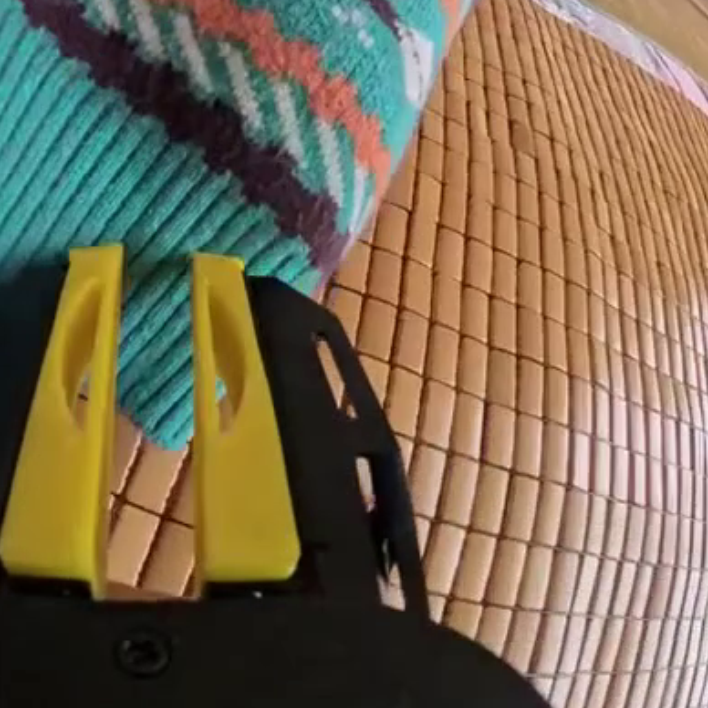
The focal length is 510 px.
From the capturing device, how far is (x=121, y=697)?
45 mm

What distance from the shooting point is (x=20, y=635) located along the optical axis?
0.045 metres

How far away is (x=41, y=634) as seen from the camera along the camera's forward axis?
46 millimetres

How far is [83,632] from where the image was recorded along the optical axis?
0.048 meters

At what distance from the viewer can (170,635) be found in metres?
0.052

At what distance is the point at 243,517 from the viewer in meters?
0.073

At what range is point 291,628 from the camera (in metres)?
0.057

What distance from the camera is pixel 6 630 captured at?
1.76 inches

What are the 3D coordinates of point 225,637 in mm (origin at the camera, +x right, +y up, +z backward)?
(-12, -32, -54)

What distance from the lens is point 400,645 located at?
5.9 centimetres
